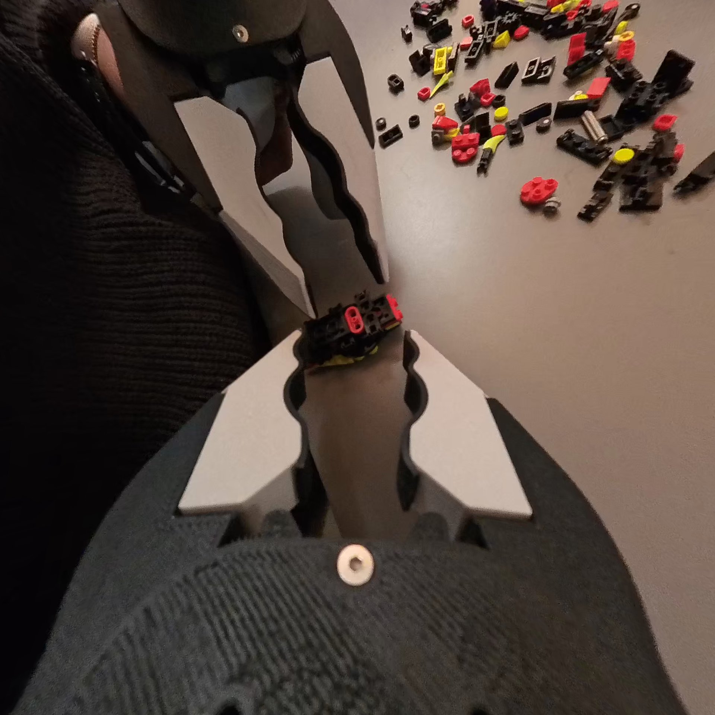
As seen in the photo, which lies farther from the camera: the spot at column 433, row 99 or the spot at column 181, row 447?
[1] the spot at column 433, row 99
[2] the spot at column 181, row 447
[1]
Looking at this photo, what's the depth of the spot at column 453, row 524?
[1] 0.032 meters
[2] 0.016 meters
[3] 0.066 meters
[3]
At what distance from the camera does the spot at column 67, row 407 appear?
[1] 0.125 meters
[2] 0.189 meters
[1]
